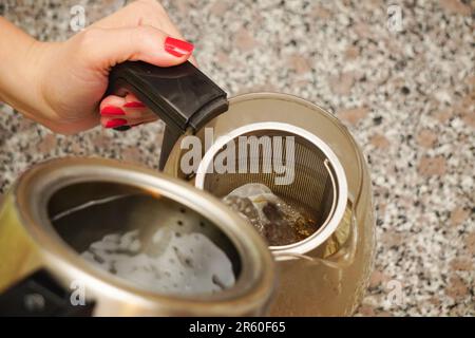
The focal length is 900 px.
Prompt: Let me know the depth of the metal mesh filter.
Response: ~18.9 inches.

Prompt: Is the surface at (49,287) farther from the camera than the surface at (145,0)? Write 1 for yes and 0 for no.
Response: 0

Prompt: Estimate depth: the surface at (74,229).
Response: ~13.7 inches.

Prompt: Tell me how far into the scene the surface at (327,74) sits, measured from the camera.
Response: ~25.4 inches.

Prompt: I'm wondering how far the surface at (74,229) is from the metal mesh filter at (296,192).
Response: ~6.4 inches.

